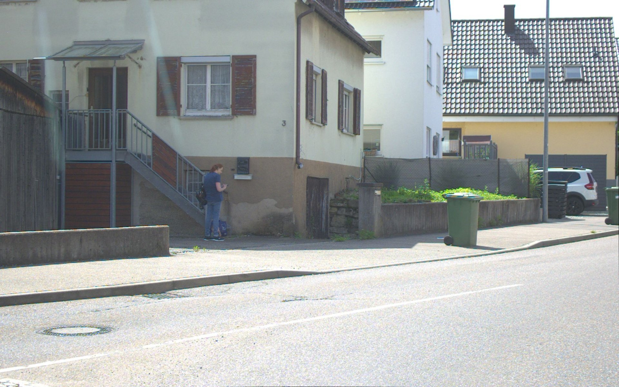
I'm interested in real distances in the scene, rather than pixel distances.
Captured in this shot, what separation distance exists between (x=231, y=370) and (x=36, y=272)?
722 centimetres

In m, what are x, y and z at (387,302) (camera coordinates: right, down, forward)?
(0.90, 1.27, 12.50)

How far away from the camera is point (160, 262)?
1640cm

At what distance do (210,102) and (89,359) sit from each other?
1694cm

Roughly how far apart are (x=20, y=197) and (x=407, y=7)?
1754cm

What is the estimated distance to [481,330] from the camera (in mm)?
10340

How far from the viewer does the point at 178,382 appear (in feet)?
25.1

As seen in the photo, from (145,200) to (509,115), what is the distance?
25337 millimetres

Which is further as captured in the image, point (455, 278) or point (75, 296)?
point (455, 278)

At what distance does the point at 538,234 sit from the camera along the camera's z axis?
26547 millimetres

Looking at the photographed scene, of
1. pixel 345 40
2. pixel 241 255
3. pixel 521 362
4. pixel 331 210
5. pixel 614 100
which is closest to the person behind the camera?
pixel 521 362

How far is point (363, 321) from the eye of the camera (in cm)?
1082

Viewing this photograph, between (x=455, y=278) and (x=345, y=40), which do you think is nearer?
(x=455, y=278)

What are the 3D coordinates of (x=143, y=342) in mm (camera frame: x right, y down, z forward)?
(-1444, 1334, 9743)

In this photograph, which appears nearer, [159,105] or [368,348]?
[368,348]

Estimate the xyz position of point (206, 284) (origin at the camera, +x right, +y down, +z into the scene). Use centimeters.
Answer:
(-133, 124, 1452)

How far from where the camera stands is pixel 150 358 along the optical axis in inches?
344

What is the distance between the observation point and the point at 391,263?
18508 mm

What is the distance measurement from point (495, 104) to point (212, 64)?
24839 millimetres

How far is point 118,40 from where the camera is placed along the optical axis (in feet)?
83.1

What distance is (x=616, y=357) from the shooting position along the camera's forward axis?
9.05m

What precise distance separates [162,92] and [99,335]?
1531 cm

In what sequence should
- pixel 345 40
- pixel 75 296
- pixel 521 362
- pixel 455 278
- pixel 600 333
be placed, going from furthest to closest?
pixel 345 40 → pixel 455 278 → pixel 75 296 → pixel 600 333 → pixel 521 362
